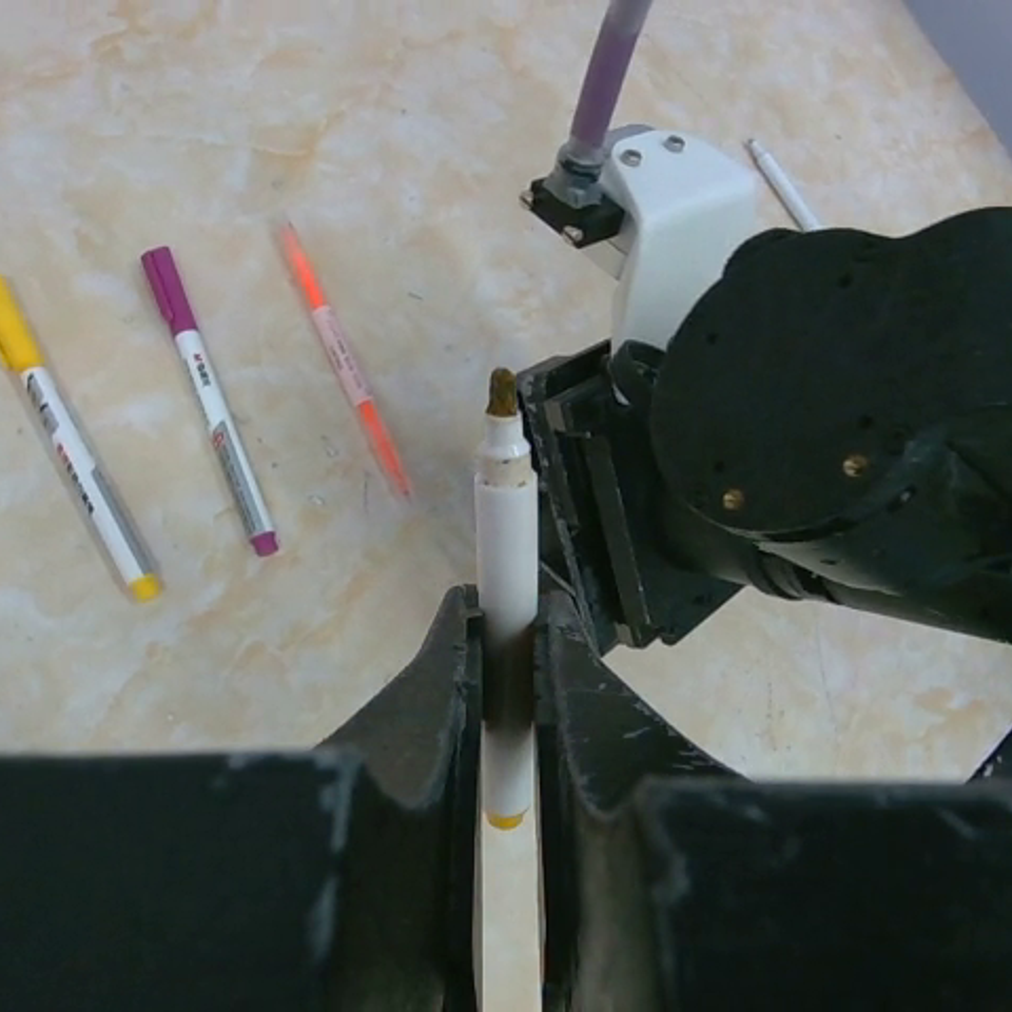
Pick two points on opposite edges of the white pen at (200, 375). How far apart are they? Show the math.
Physical span ≈ 13.9 cm
Edge pixels: (153, 249), (268, 555)
Span in pixels = √((268 − 153)² + (555 − 249)²) = 327 px
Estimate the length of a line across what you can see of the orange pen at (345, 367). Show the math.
Physical span ≈ 14.0 cm
Edge pixels: (282, 226), (404, 497)
Span in pixels = √((404 − 282)² + (497 − 226)²) = 297 px
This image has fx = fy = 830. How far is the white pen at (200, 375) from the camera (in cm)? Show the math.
Distance = focal length × physical span / span in pixels = 830 × 13.9 / 327 = 35.3 cm
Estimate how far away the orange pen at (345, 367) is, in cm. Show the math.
Distance = focal length × physical span / span in pixels = 830 × 14.0 / 297 = 39.1 cm
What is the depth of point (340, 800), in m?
0.04
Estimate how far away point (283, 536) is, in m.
0.34
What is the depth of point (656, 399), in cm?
16.0
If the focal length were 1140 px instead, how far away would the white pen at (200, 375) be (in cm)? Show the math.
Distance = focal length × physical span / span in pixels = 1140 × 13.9 / 327 = 48.5 cm
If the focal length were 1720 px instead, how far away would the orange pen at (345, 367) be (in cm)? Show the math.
Distance = focal length × physical span / span in pixels = 1720 × 14.0 / 297 = 81.1 cm
